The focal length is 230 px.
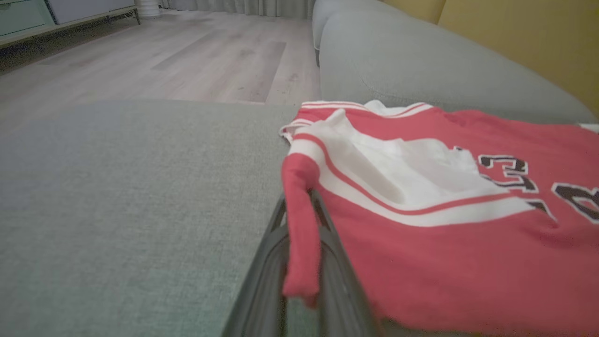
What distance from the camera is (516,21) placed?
71.8 cm

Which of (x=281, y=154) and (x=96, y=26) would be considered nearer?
(x=281, y=154)

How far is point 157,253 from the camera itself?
0.115 metres

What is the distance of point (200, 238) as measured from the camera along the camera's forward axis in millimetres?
122

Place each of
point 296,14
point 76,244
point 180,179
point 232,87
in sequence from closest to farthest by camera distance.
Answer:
point 76,244, point 180,179, point 232,87, point 296,14

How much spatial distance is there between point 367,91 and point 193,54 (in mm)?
1513

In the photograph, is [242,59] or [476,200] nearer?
[476,200]

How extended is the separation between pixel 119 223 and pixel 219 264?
0.066m

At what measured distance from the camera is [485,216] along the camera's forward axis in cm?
12.2

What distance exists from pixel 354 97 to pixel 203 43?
1774 millimetres

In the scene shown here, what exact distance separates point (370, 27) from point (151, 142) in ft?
2.731

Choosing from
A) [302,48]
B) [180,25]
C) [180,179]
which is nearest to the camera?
[180,179]

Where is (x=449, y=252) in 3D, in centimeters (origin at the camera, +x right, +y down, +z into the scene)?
(7.2, 3.6, 10.8)

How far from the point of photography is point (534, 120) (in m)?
0.418

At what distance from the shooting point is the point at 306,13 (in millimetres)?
2858

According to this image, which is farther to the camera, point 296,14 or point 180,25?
point 296,14

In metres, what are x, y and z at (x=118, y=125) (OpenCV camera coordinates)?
(-0.172, -0.050, 0.213)

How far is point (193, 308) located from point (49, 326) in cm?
5.9

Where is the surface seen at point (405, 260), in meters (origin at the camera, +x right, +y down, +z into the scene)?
(0.048, 0.038, 0.103)

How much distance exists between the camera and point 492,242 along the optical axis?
11.2 centimetres

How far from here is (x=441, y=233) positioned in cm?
11.7

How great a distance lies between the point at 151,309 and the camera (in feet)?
0.313

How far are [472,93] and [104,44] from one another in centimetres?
223.8
